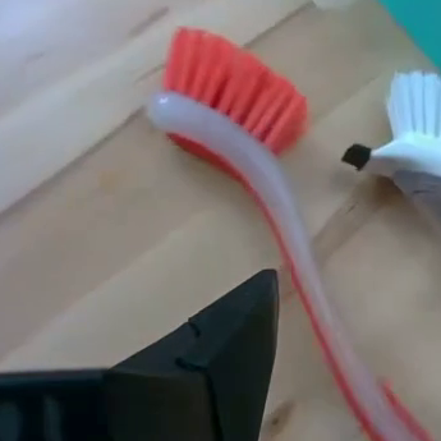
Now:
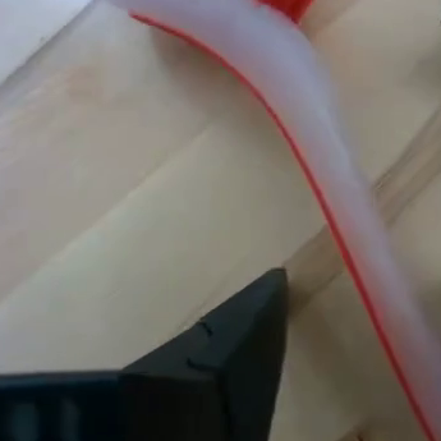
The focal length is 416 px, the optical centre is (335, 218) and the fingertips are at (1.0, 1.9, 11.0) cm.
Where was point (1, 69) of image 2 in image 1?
[52, 168]
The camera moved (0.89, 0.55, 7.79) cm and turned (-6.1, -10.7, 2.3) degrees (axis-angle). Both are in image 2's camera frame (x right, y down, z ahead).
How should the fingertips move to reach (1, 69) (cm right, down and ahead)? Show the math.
In image 1: (52, 168)
Lens distortion: small
Without the rotation = (52, 168) rotated by (6.1, 10.7, -2.3) degrees = (148, 139)
Parallax in x = 148 - 1 = 147 px
Pixels from centre = 148 - 335 = -187 px
Depth = (focal length * move right - pixels from centre * move ahead) / parallax = (416 * 0.89 - (-187) * 7.79) / 147 = (370.24 - (-1456.73)) / 147 = 1826.97 / 147 = 12.4 cm
Right of the camera ≈ -10.1 cm
Down from the camera ≈ -4.5 cm
From the fingertips = (right, down, depth) - fingertips = (-10.1, -4.5, 12.4) - (1.0, 1.9, 11.0) = (-11.1, -6.4, 1.4) cm
Between the fingers? no
